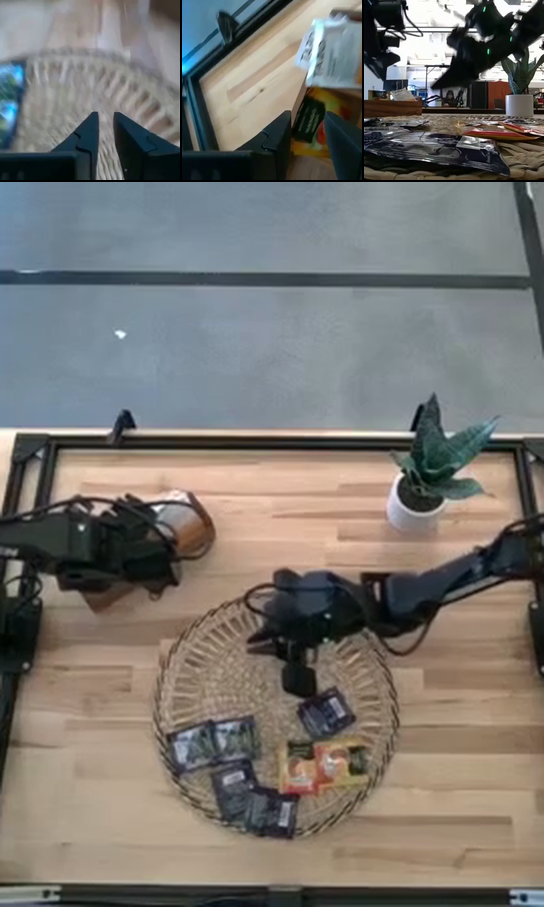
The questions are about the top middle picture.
The real width of the small dark sachet at <308, 120> is roughly 0.025m.
The length of the small dark sachet at <308, 120> is about 0.044m.
The white-and-orange sachet at <339, 52> appears at a camera distance of 0.155m.
